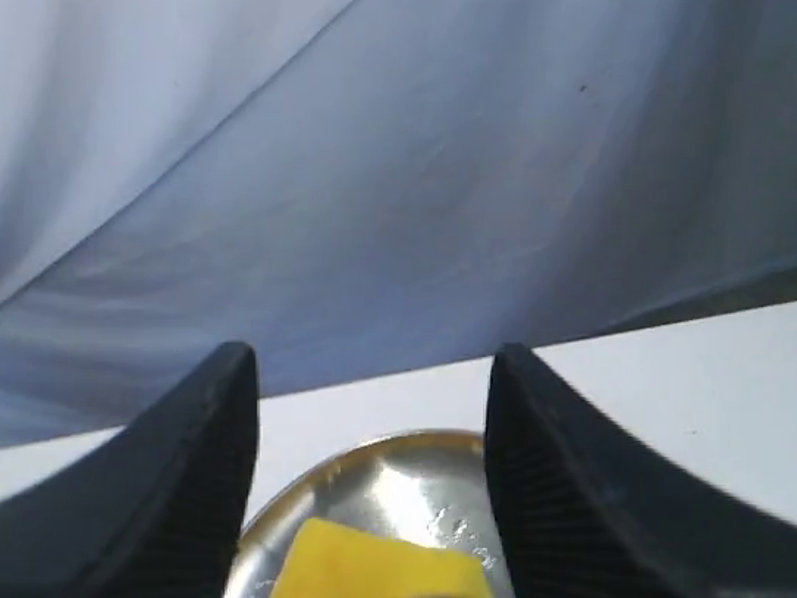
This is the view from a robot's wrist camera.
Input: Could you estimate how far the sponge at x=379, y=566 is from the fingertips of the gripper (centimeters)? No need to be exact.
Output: 28 centimeters away.
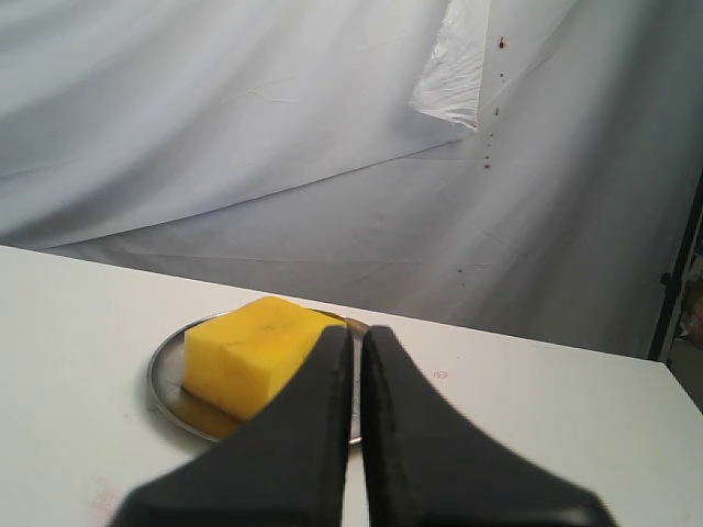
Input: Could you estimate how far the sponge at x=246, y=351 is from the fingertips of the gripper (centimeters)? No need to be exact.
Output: 36 centimeters away.
